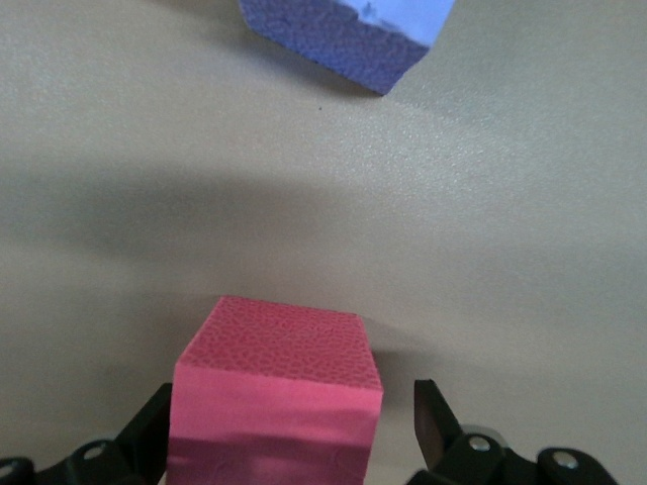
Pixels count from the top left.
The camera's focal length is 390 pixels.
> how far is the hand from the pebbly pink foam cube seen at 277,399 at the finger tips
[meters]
0.059 m
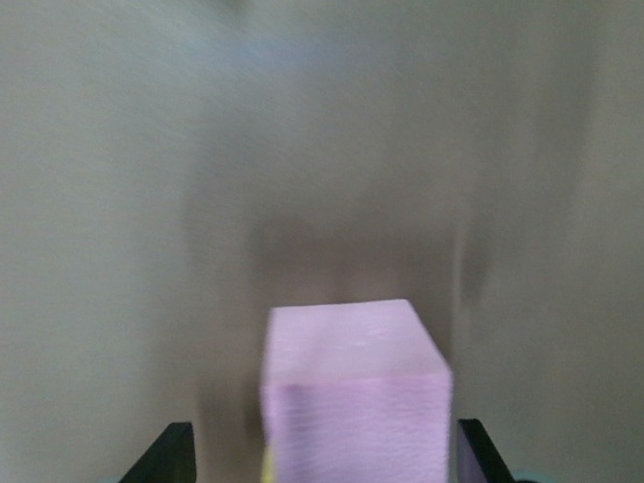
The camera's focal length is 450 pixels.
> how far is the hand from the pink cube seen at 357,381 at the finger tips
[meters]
0.038 m
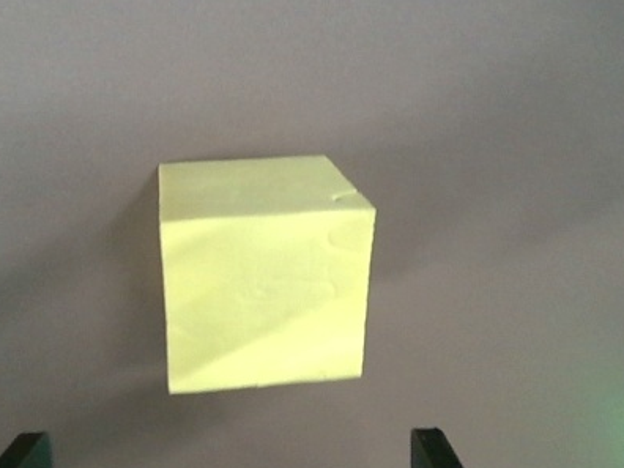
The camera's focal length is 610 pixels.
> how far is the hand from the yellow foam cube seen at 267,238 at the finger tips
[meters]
0.055 m
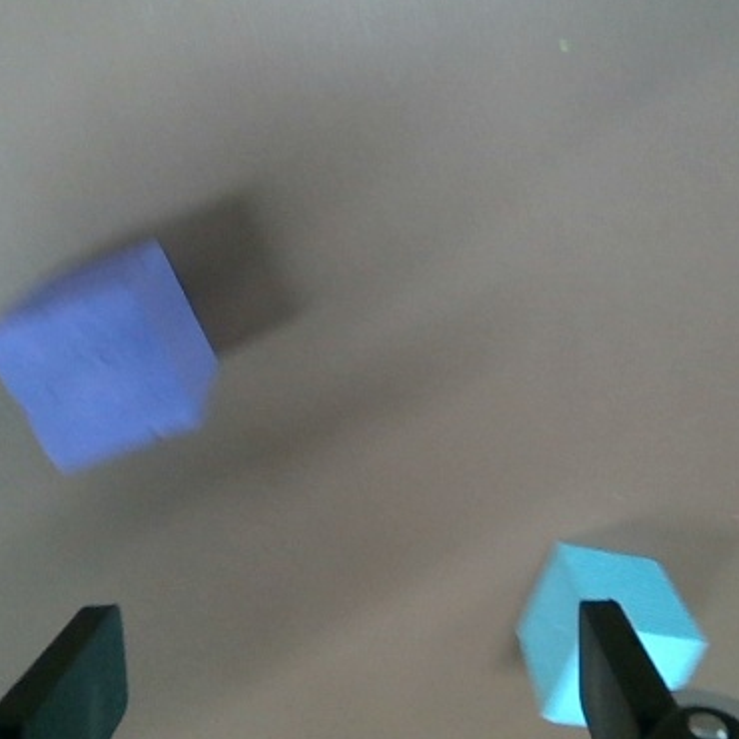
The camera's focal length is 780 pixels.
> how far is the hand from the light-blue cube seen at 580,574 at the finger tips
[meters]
0.248 m
